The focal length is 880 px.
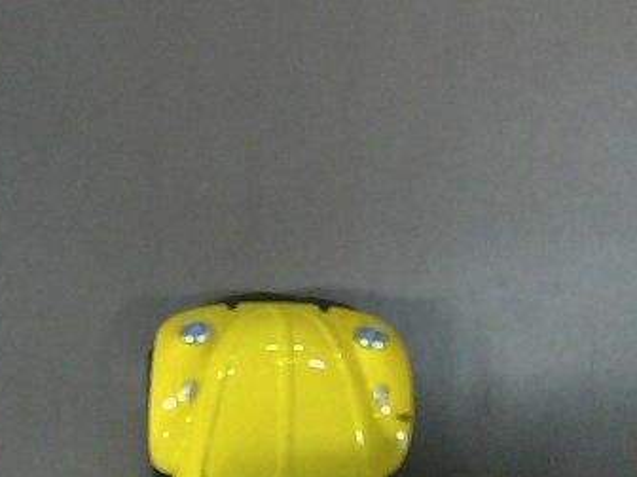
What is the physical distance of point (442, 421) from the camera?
7.25 inches

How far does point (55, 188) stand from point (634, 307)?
0.12m

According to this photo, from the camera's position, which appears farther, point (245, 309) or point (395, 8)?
point (395, 8)

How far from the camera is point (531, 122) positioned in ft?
0.60

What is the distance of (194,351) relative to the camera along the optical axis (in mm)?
152

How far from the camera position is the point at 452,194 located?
18.3cm

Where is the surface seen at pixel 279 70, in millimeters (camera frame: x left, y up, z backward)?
(8, 33, -177)

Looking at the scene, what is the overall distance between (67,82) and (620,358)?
12.6 centimetres

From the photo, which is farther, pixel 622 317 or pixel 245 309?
pixel 622 317

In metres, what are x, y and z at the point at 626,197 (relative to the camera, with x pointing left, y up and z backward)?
(-0.062, 0.008, -0.187)

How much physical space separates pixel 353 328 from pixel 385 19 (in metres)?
0.06

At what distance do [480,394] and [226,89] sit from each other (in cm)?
8.1

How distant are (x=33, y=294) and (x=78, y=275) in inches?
0.40

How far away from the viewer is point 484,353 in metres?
0.18

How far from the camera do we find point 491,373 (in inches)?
7.28

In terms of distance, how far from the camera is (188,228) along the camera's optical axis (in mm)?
176

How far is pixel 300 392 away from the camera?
147mm

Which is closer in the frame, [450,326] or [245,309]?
[245,309]

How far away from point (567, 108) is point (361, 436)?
0.270 feet

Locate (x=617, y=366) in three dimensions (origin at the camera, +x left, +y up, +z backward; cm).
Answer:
(-6.2, -2.7, -18.8)

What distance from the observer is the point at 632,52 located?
186mm
